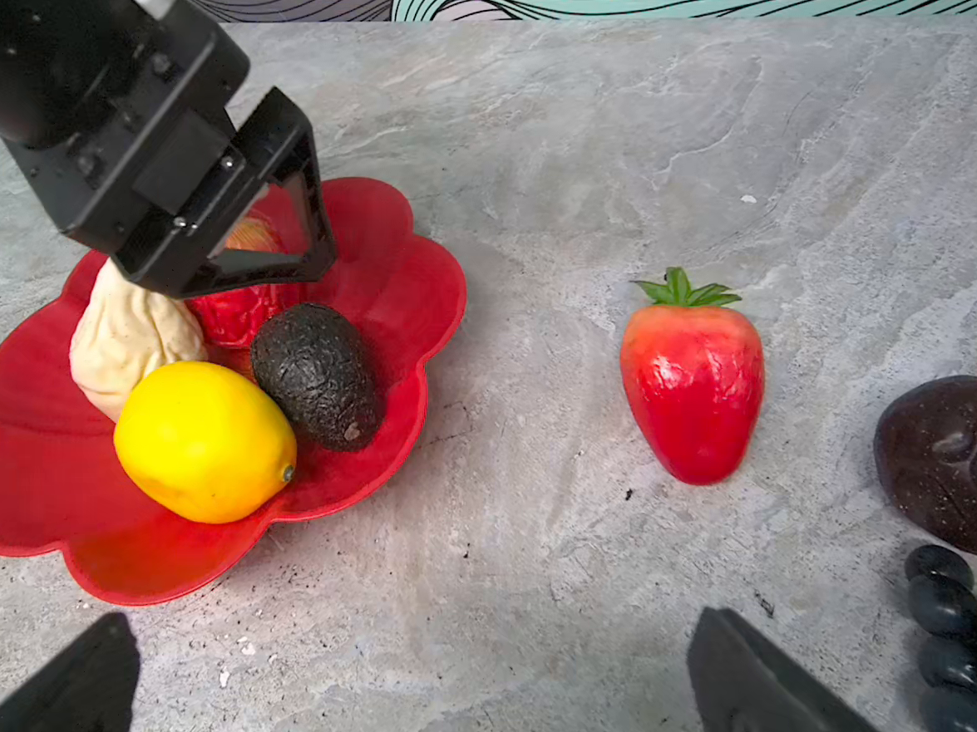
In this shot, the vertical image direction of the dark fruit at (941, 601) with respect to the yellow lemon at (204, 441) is down.
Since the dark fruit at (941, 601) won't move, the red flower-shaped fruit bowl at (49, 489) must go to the right in the image to meet it.
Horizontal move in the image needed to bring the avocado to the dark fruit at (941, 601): right.
